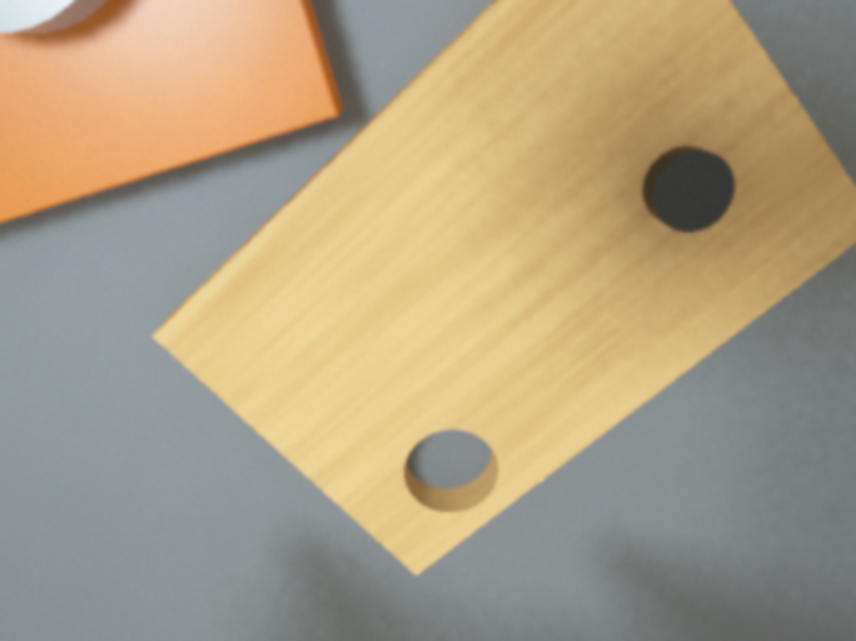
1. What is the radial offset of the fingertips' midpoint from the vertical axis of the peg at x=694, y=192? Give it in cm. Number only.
9.7
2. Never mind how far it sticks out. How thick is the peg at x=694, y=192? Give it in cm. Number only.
1.6
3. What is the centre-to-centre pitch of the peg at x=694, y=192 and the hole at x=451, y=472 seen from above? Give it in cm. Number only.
7.9
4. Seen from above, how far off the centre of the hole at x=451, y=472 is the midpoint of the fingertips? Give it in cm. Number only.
2.4
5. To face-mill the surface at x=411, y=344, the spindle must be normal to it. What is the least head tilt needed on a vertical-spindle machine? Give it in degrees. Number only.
0
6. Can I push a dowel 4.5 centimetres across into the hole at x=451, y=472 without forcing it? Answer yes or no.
no
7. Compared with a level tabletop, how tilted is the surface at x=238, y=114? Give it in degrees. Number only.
0
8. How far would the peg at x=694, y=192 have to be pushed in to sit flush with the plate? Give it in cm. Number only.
0.7
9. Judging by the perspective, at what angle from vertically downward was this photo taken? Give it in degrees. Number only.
19
